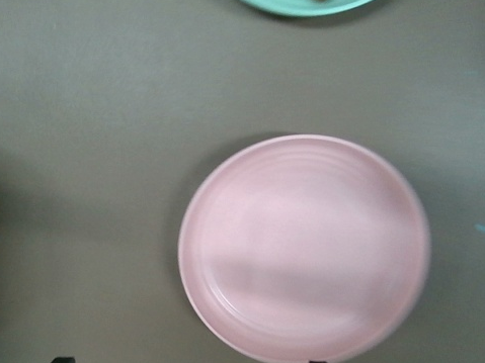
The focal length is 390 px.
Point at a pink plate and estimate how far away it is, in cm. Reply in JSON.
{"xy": [305, 252], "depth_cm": 33.9}
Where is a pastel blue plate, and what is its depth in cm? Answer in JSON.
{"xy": [340, 2], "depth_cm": 27.4}
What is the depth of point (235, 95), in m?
0.310
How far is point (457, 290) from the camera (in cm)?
34.2
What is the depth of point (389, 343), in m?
0.361
